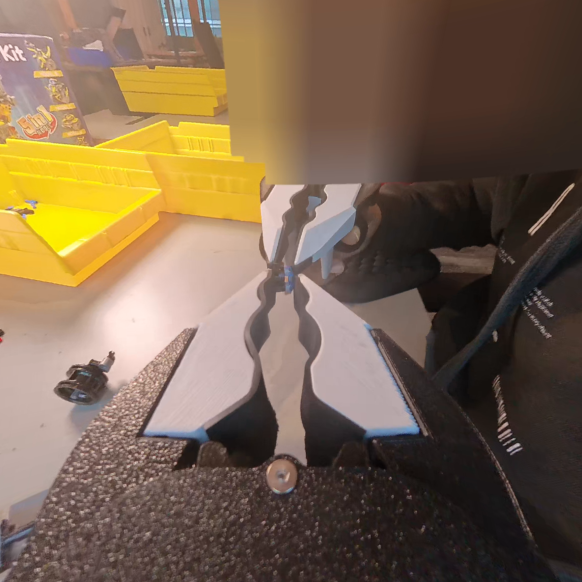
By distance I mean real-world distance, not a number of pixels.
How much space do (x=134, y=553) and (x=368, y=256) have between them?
363 mm

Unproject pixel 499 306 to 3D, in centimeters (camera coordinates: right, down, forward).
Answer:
(13.2, 1.1, 17.1)

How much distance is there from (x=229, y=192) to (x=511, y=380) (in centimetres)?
42.1

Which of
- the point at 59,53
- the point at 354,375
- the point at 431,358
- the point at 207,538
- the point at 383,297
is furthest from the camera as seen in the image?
the point at 59,53

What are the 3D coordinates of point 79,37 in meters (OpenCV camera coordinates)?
(-0.501, -0.598, 0.676)

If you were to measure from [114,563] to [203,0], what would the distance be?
6.095 metres

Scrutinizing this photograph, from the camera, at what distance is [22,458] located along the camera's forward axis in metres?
0.191

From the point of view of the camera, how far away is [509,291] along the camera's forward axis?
0.164 meters

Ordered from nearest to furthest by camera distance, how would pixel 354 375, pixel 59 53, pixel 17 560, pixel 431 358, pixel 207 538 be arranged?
pixel 207 538 → pixel 354 375 → pixel 17 560 → pixel 431 358 → pixel 59 53

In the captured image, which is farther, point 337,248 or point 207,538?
point 337,248

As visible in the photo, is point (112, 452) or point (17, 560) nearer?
point (112, 452)

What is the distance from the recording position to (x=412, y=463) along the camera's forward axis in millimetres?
56

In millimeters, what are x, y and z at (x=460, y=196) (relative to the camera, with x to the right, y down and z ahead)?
(200, -110, 327)

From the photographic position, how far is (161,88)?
81.5cm

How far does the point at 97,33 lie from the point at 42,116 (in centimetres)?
41.8

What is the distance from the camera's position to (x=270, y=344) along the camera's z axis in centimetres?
27.9

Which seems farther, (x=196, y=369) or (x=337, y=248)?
(x=337, y=248)

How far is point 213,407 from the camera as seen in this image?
6.8 centimetres

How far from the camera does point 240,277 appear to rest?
0.362 meters

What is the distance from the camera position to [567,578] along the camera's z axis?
0.358 ft

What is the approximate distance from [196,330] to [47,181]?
565 mm

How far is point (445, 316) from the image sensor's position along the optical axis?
11.08 inches

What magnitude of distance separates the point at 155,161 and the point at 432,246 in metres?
0.420
